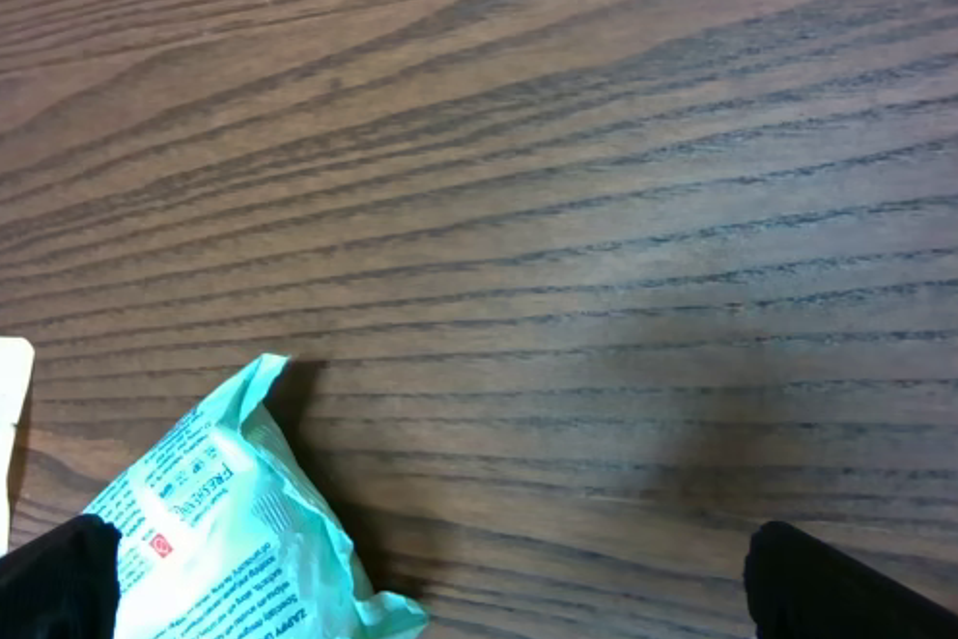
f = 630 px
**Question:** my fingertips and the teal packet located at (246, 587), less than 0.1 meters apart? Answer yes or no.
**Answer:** yes

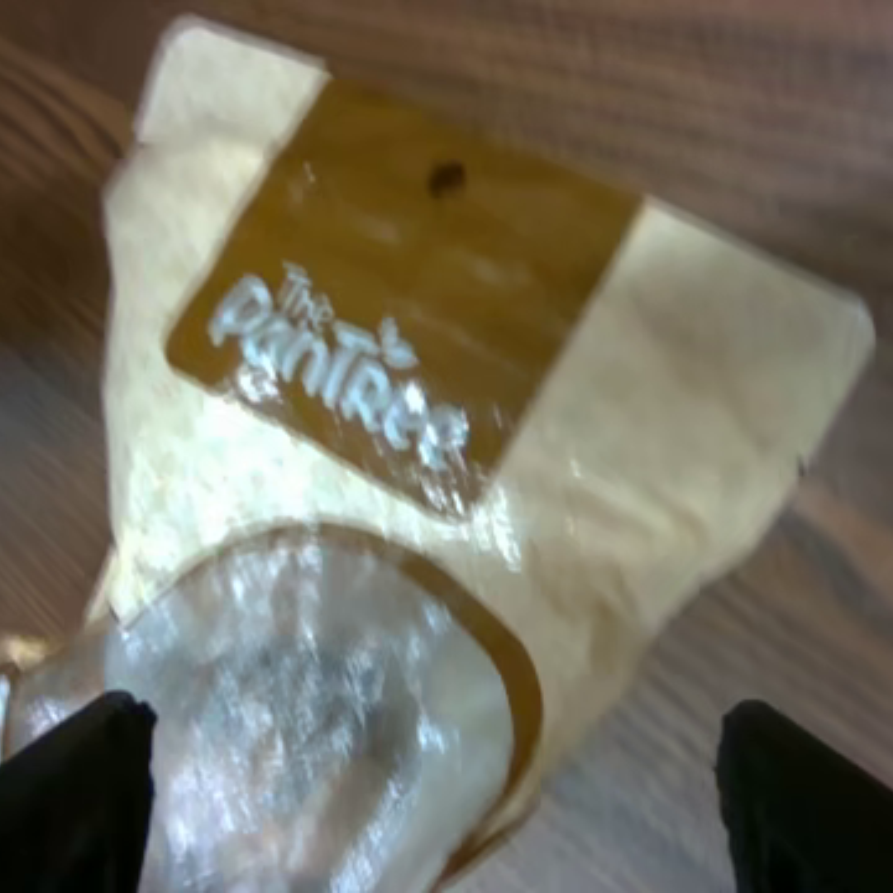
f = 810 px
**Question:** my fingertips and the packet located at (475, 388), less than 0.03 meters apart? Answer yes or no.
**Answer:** no

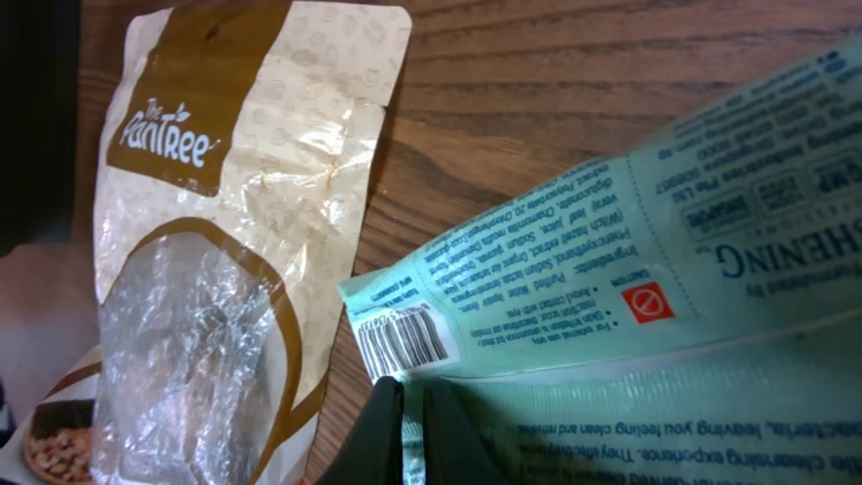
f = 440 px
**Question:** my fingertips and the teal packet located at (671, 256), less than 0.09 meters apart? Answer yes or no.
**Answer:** yes

